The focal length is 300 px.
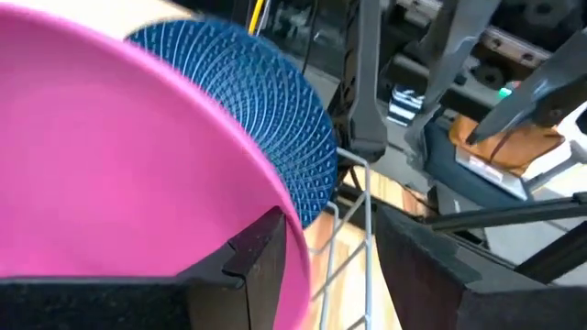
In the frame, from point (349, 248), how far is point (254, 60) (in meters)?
0.320

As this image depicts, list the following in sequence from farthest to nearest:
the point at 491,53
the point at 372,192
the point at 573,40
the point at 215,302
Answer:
the point at 372,192, the point at 491,53, the point at 573,40, the point at 215,302

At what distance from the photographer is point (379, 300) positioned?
38.8 cm

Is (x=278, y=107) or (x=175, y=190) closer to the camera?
(x=175, y=190)

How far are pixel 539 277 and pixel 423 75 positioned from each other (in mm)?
463

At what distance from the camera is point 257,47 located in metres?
0.210

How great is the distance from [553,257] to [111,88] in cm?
56.9

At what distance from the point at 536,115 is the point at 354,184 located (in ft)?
1.242

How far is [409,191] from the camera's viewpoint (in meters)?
0.627

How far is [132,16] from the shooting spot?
78.5 cm

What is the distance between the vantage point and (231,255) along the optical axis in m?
0.068

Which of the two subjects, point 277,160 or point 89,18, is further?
point 89,18

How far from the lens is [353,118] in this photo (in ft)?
1.291

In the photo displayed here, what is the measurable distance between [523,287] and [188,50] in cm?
22.0

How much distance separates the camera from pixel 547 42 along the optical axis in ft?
0.564

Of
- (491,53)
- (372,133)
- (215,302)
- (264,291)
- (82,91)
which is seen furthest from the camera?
(372,133)

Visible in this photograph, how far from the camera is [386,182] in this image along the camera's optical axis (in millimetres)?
633

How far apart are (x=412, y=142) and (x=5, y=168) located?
1598 millimetres

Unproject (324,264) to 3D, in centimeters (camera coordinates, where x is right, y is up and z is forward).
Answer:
(3.8, -13.0, 39.9)

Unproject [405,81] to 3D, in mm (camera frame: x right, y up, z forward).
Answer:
(267, 211, 719)

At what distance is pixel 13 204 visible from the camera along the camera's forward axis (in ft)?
0.398

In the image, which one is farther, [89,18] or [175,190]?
[89,18]

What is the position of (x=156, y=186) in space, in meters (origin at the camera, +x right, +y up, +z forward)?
(-0.059, -0.008, 0.125)
